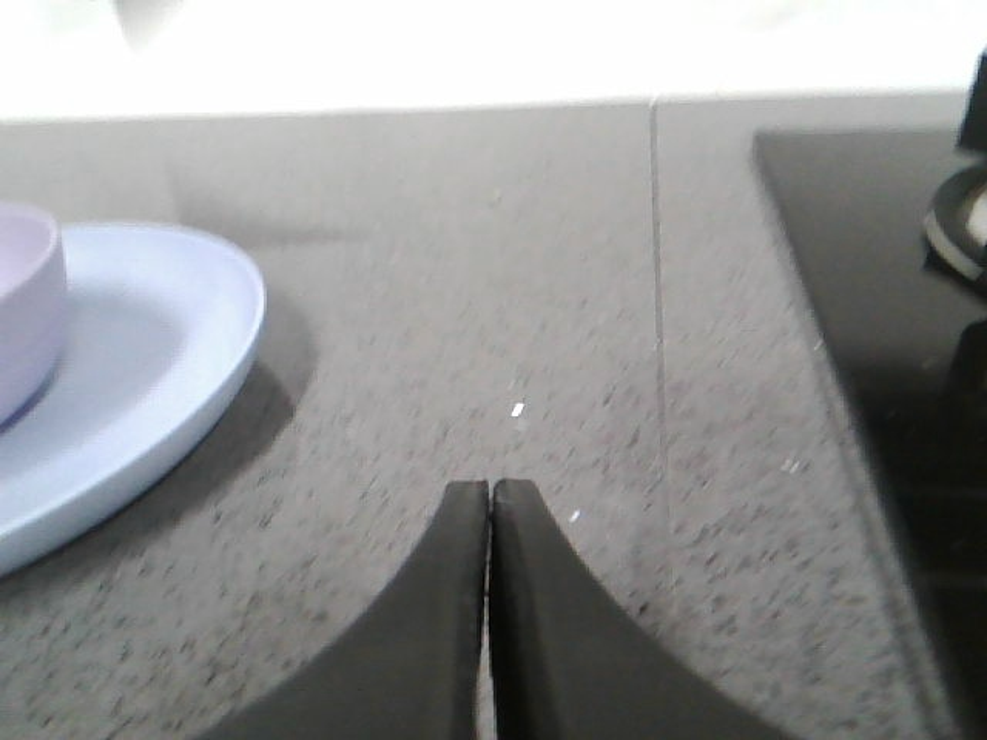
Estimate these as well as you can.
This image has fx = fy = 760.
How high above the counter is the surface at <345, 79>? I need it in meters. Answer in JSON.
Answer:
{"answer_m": 0.02}
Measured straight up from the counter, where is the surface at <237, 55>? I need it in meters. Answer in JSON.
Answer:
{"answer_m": 0.04}
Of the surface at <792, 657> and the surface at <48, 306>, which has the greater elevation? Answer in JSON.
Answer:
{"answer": "surface at <48, 306>"}
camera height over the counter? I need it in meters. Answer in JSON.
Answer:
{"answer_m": 0.16}
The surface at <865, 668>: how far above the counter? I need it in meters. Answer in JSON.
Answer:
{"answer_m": 0.00}
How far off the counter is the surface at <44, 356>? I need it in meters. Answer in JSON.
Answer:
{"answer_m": 0.03}
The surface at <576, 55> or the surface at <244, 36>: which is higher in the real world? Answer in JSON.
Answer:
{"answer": "surface at <244, 36>"}
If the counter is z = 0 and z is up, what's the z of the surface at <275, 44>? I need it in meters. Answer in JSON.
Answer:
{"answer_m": 0.05}
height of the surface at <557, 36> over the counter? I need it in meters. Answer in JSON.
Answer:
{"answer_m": 0.05}
